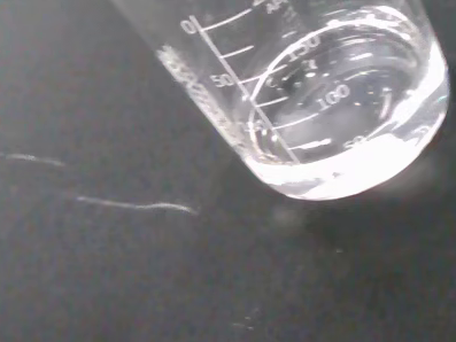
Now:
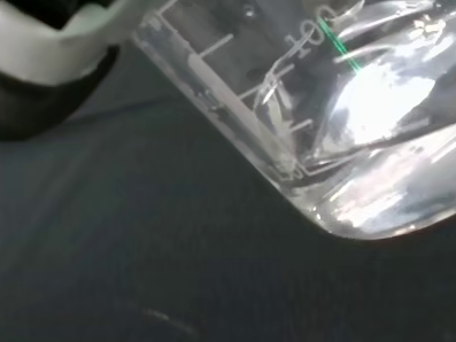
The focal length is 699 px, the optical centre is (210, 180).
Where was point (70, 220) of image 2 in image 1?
out of view
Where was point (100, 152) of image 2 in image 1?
out of view
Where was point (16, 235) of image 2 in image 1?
out of view
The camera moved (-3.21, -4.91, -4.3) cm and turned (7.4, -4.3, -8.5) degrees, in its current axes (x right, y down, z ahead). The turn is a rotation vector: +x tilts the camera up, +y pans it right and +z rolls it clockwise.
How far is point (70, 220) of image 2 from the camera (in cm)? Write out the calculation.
In image 1: out of view, so can't triangulate
Estimated depth ≈ 46.8 cm
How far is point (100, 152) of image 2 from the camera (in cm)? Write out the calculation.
In image 1: out of view, so can't triangulate
Estimated depth ≈ 52.5 cm
